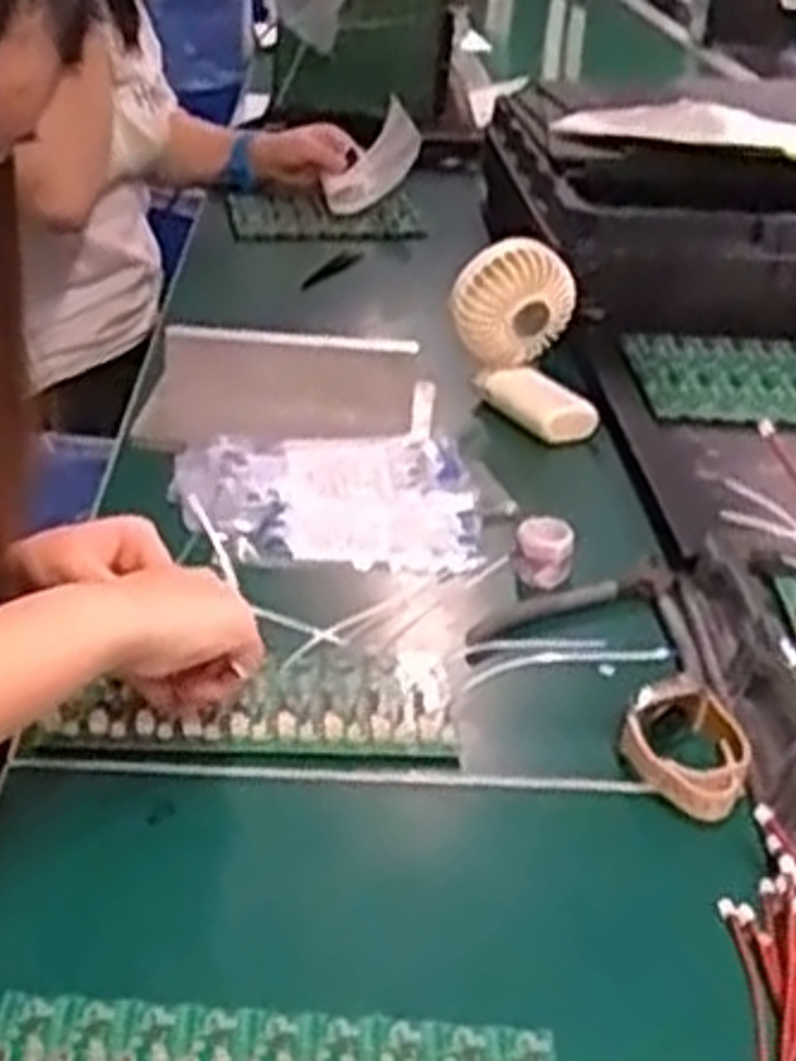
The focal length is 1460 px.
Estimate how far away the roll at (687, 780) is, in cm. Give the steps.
Opposite edges: (629, 706), (745, 793)
Actual size ≈ 6.5 cm
Size in the image = √((745 - 629)² + (793 - 706)²) = 145 px
Distance = focal length · actual size / size in the image = 1460 · 6.5 / 145 = 65.4 cm
